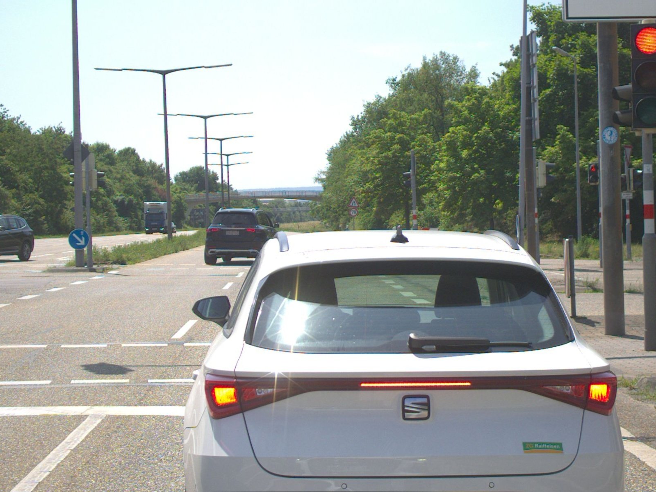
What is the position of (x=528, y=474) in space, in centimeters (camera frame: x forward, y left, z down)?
(475, -68, 76)

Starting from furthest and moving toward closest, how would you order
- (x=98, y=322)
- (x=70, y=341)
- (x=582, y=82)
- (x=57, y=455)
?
(x=582, y=82) → (x=98, y=322) → (x=70, y=341) → (x=57, y=455)

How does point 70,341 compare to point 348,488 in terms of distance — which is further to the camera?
point 70,341

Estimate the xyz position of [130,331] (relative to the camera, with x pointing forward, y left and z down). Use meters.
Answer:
(18.56, 2.60, 1.13)

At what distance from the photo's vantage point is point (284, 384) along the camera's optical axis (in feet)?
15.8

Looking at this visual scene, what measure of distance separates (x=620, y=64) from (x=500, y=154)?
7.41 m

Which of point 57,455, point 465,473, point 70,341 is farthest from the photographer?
point 70,341

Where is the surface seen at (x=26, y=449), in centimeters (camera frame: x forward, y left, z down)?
(913, 196, 131)

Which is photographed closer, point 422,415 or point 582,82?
point 422,415

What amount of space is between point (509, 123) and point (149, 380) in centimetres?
5286

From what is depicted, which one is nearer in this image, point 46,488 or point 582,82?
point 46,488

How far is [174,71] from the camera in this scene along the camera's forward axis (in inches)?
2755

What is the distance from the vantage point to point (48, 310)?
22.8 metres

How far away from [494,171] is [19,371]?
51.0 m

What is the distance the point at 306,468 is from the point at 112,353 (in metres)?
11.1

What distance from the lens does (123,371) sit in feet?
45.2

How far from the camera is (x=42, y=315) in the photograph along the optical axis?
70.2 ft

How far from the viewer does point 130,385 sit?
12618mm

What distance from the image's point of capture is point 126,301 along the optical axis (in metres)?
24.9

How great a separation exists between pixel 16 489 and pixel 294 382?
363 centimetres

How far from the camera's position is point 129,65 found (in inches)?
2741

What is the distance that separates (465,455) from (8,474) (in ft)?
14.1

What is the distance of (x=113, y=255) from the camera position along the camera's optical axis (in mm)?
45371
